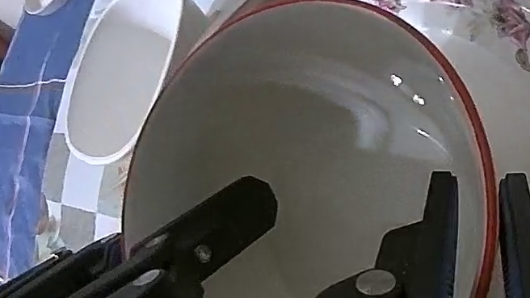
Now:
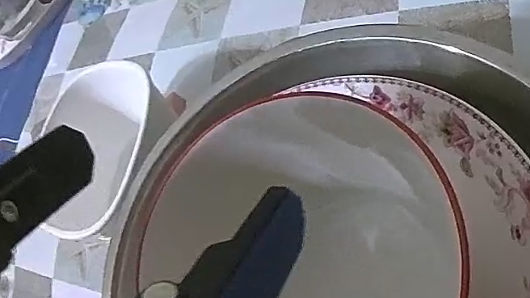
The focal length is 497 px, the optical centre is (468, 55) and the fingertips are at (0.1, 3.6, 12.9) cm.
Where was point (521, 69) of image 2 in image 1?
out of view
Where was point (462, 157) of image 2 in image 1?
[518, 48]
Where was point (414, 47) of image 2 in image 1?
out of view
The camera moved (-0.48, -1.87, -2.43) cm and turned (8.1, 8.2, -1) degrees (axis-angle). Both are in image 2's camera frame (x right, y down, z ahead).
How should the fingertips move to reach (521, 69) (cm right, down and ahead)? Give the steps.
Match in image 1: out of view, so can't triangulate
Estimated depth ≈ 19.0 cm
Right of the camera = (x - centre x) * depth / focal length = (521 - 468) * 19.0 / 497 = 2.0 cm
Down from the camera = (y - centre y) * depth / focal length = (69 - 55) * 19.0 / 497 = 0.5 cm
From the fingertips = (right, down, depth) - fingertips = (2.0, 0.5, 19.0) - (0.1, 3.6, 12.9) = (1.9, -3.1, 6.1) cm
Would the fingertips close on that exact spot? no
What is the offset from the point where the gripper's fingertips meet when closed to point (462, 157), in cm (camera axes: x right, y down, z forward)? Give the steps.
Match in image 1: (518, 48)
Lens distortion: small
Corrected for the turn = (518, 48) rotated by (-8.1, -8.2, 1) degrees = (446, 119)
Parallax in y = 119 - 157 = -38 px
Pixels from centre = 119 - 55 = 64 px
Depth = (focal length * move down - pixels from centre * move ahead) / parallax = (497 * (-1.87) - 64 * (-2.43)) / (-38) = (-929.39 - (-155.52)) / (-38) = -773.87 / (-38) = 20.4 cm
Right of the camera = (x - centre x) * depth / focal length = (462 - 468) * 20.4 / 497 = -0.2 cm
Down from the camera = (y - centre y) * depth / focal length = (157 - 55) * 20.4 / 497 = 4.2 cm
From the fingertips = (right, down, depth) - fingertips = (-0.2, 4.2, 20.4) - (0.1, 3.6, 12.9) = (-0.3, 0.6, 7.5) cm
Would the fingertips close on that exact spot? no
